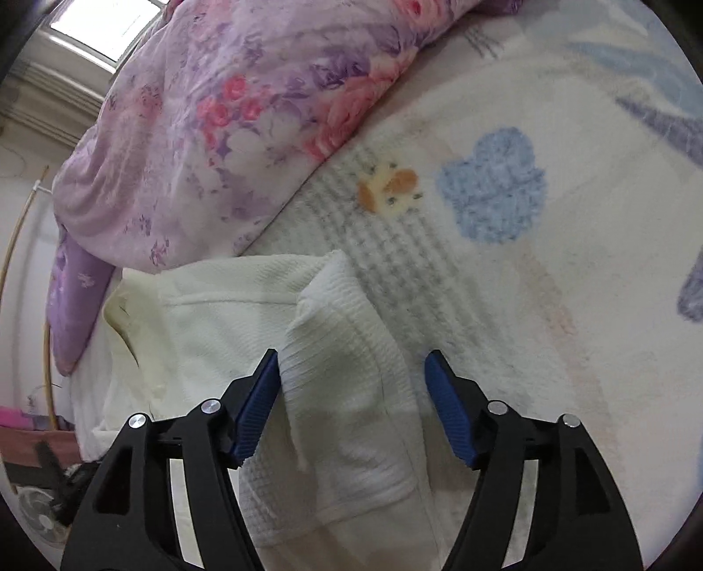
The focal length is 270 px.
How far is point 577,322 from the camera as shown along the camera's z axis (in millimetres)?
88

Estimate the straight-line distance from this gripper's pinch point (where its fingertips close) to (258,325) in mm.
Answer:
58

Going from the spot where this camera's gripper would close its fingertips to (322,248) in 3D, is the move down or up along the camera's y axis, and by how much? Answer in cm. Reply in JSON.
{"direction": "up", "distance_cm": 5.8}

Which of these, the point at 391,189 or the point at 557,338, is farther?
the point at 391,189

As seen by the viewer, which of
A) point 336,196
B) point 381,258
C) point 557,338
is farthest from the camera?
point 336,196

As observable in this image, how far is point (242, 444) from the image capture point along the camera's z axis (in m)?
0.066

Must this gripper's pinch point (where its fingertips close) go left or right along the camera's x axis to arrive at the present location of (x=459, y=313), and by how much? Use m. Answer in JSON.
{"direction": "right", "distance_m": 0.046}

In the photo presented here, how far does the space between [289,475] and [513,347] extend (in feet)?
0.383

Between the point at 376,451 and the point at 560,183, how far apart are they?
6.29 inches

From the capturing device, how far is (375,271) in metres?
0.135

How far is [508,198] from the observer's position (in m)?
0.114

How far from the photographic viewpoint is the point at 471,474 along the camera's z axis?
96 millimetres

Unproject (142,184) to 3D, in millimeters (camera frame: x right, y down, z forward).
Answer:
(-265, -128, 246)

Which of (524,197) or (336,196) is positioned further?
(336,196)

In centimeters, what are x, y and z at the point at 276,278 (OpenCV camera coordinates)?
(-4.2, -0.4, 14.5)

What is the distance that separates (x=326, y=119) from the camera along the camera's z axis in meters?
0.158

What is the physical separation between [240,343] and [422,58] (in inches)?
9.80

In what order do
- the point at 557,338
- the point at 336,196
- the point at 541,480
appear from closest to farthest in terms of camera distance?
the point at 541,480, the point at 557,338, the point at 336,196

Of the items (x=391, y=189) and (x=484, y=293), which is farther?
(x=391, y=189)

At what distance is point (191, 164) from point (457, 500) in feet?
1.000

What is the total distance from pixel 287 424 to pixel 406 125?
0.182 metres

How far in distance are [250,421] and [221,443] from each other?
0.049ft

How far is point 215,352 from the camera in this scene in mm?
159

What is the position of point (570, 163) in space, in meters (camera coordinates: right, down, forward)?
(0.118, -0.067, 0.100)

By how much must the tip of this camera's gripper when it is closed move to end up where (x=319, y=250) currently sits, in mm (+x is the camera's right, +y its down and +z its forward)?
(-20, -57, 24)

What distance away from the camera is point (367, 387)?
11.0 centimetres

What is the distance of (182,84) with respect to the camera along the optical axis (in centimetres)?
18.7
